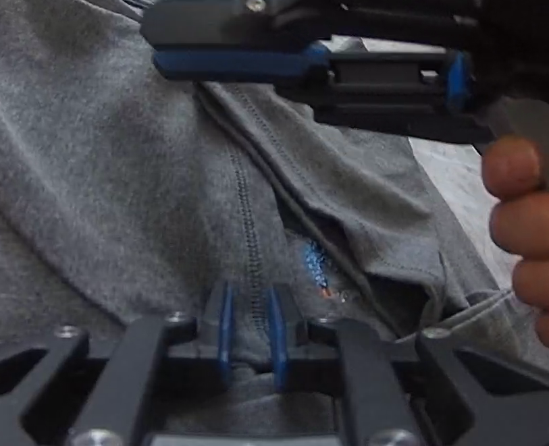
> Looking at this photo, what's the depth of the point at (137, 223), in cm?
The point at (137, 223) sits about 15.2cm away.
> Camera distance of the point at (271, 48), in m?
I'd say 0.145m.
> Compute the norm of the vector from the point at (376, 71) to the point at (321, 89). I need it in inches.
~0.9in
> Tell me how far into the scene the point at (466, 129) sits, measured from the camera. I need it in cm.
18.3cm or so.
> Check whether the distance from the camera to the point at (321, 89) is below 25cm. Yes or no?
yes
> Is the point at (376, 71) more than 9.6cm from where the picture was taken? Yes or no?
yes
